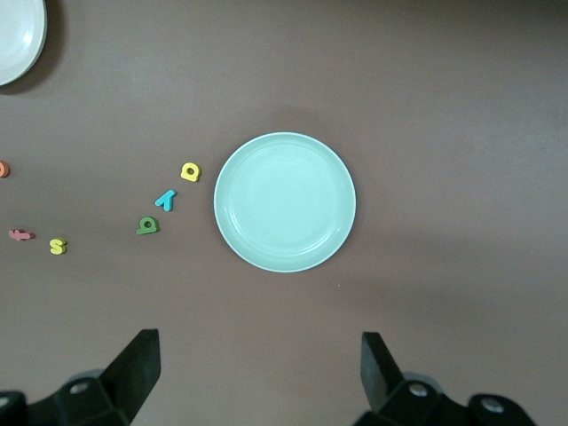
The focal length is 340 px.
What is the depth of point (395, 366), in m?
0.12
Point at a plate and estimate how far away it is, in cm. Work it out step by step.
Pixel: (285, 201)
Endpoints: (214, 202), (355, 202)
Size in pixels = 355 - 214 = 141 px
Actual size ≈ 19.7 cm
Distance = focal length × actual size / size in pixels = 340 × 19.7 / 141 = 47.5 cm
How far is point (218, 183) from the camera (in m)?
0.48
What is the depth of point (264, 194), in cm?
50.0
